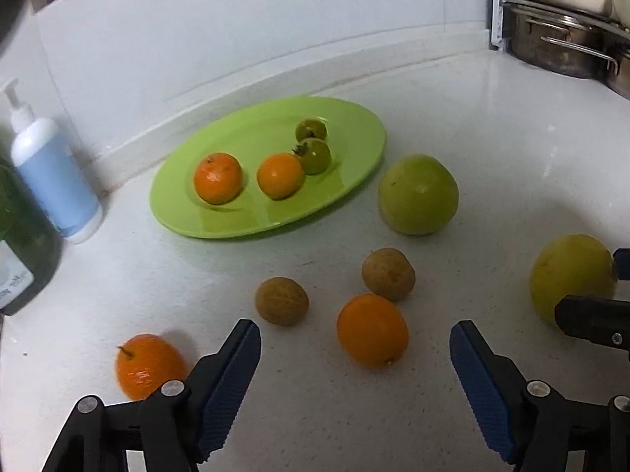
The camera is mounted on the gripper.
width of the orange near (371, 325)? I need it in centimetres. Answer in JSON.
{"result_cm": 3.4}
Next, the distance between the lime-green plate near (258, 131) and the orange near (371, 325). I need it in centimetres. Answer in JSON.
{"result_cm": 26.9}
